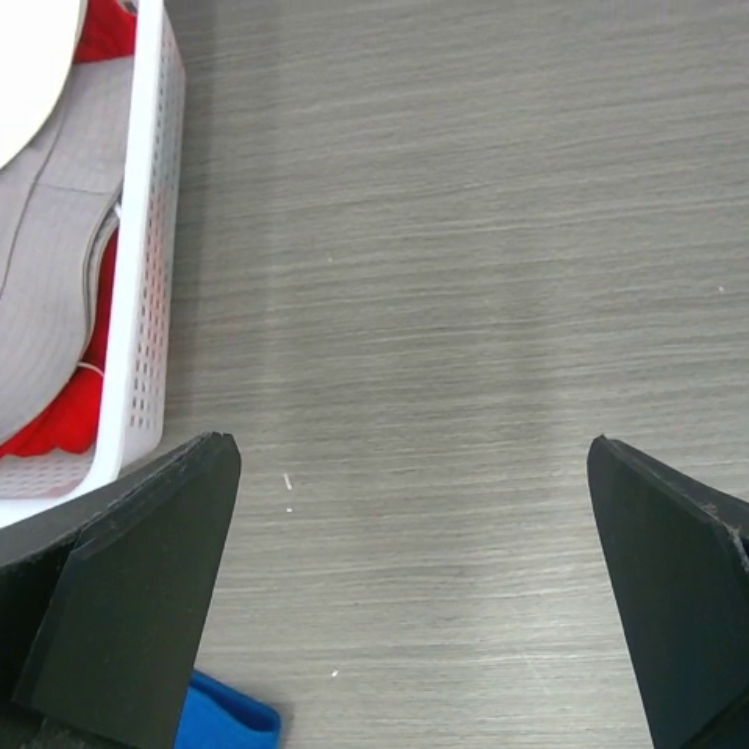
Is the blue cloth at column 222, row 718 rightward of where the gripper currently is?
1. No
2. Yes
1
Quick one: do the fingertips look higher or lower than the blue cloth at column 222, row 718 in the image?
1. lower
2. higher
2
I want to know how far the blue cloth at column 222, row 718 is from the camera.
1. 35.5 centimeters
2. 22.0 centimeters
1
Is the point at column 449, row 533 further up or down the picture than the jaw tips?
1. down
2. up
1
